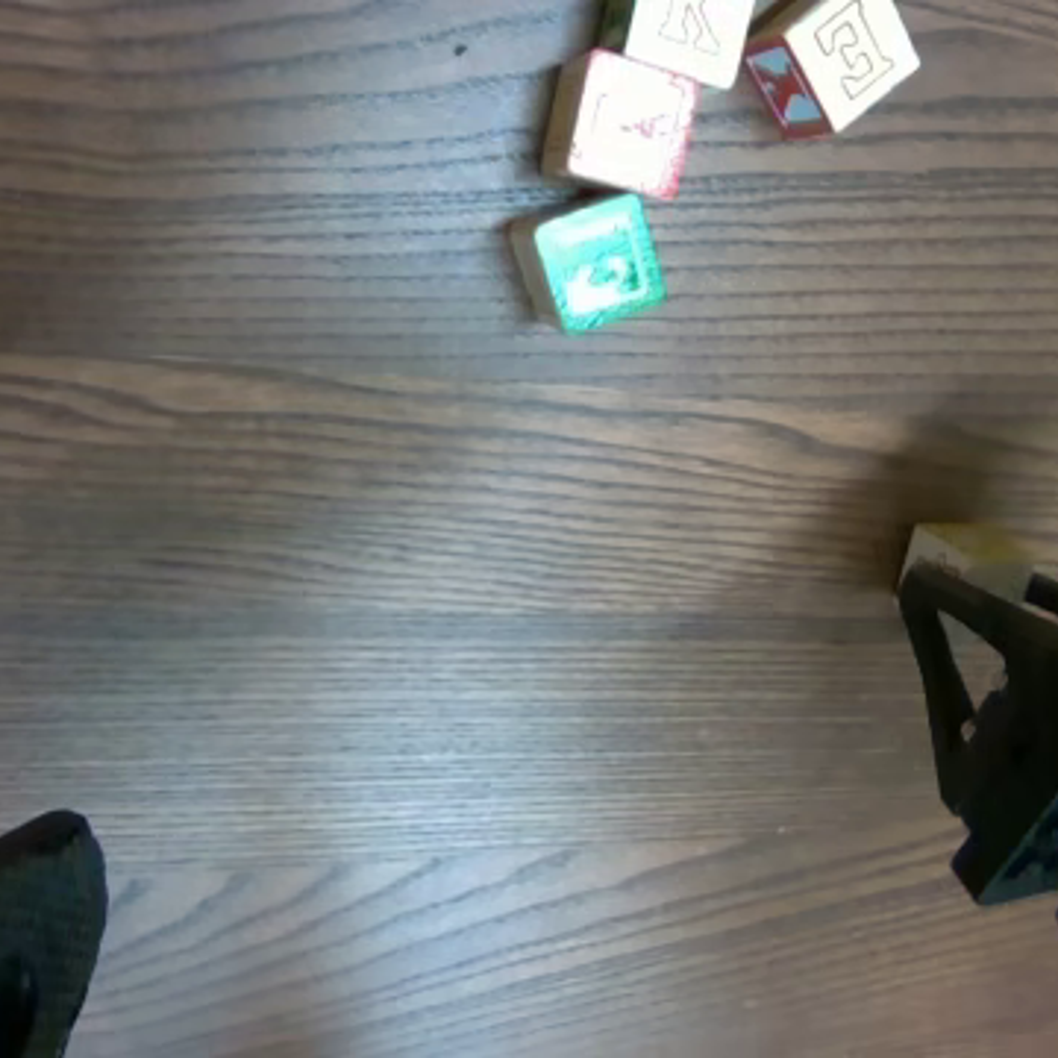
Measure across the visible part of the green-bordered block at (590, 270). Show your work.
Real size ≈ 3.0 cm
Opposite edges: (572, 211), (607, 323)
Apparent size = √((607 − 572)² + (323 − 211)²) = 117 px
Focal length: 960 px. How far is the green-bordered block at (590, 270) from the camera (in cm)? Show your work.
Distance from the camera = focal length × real size / apparent size = 960 × 3.0 / 117 = 24.6 cm
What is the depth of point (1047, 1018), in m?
0.447
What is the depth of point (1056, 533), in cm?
35.7
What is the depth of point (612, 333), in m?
0.285
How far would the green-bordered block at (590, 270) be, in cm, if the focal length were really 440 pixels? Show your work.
Distance from the camera = focal length × real size / apparent size = 440 × 3.0 / 117 = 11.3 cm
